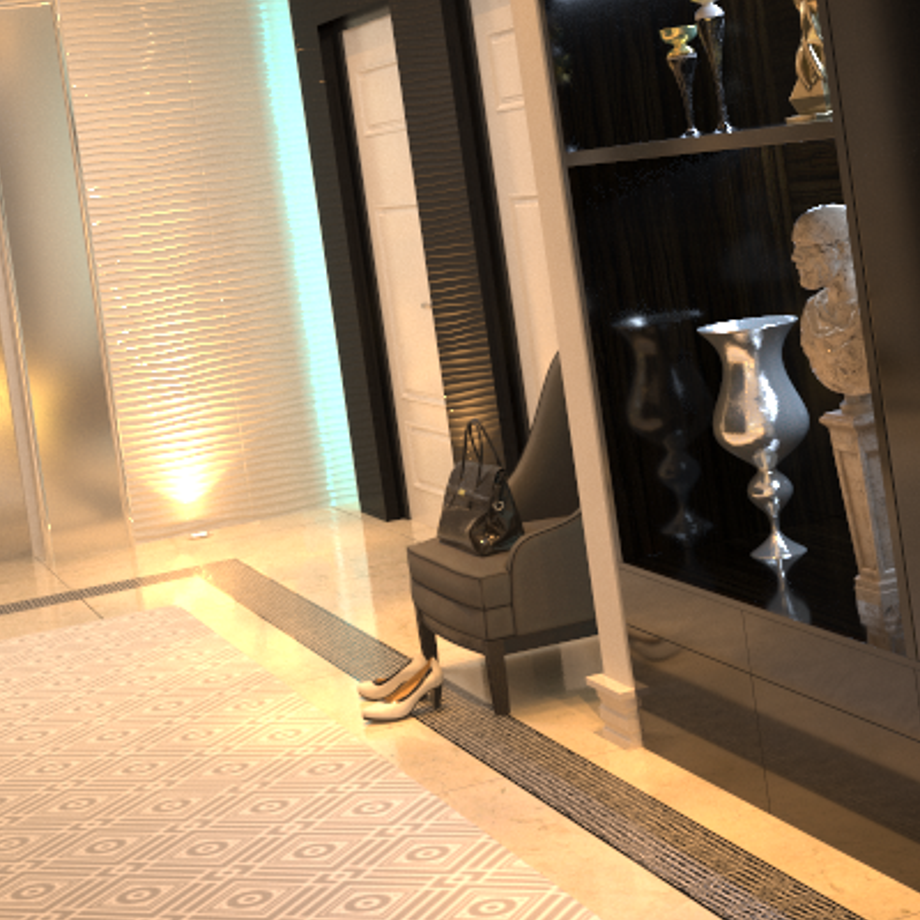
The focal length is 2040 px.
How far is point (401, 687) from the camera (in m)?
5.294
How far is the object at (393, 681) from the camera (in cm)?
552.8
